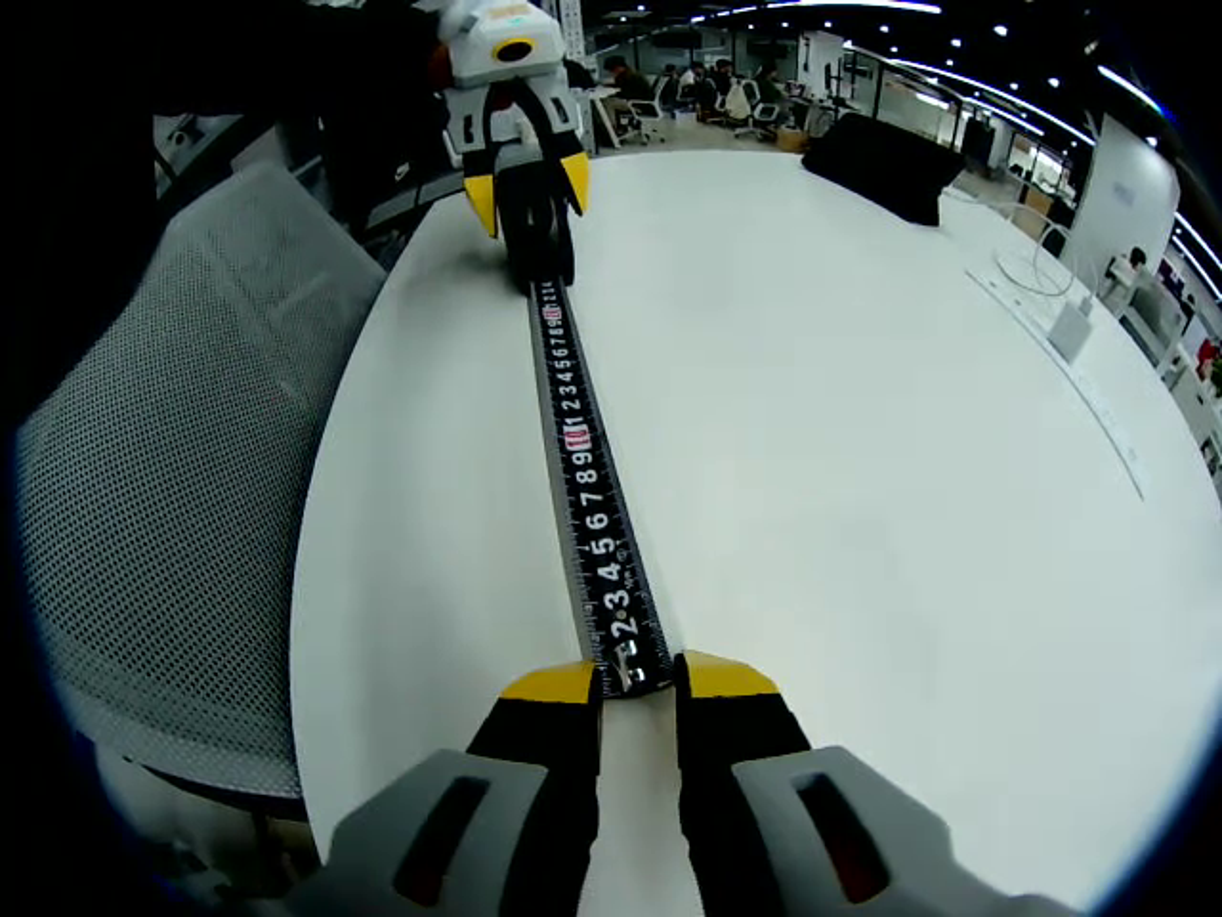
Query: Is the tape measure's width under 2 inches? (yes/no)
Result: Yes.
